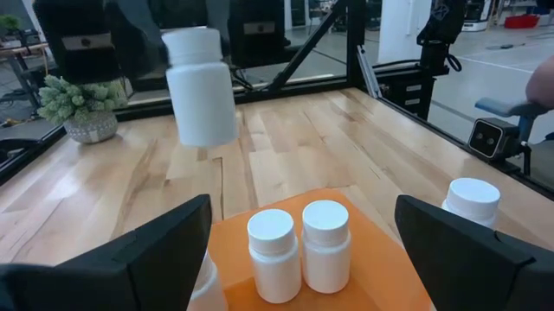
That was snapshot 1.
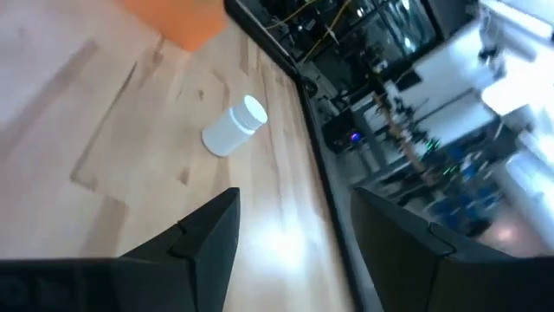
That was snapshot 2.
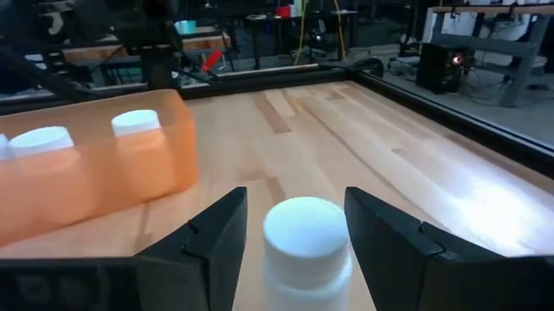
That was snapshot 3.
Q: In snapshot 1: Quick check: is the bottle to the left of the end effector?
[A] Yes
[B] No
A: [A]
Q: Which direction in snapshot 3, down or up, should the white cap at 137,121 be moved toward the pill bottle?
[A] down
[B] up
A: [A]
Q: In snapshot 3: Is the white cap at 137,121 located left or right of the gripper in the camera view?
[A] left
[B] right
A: [A]
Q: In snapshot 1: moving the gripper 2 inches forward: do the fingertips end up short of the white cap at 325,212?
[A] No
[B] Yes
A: [B]
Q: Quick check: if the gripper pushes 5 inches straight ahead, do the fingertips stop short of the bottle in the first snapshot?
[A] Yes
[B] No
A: [B]
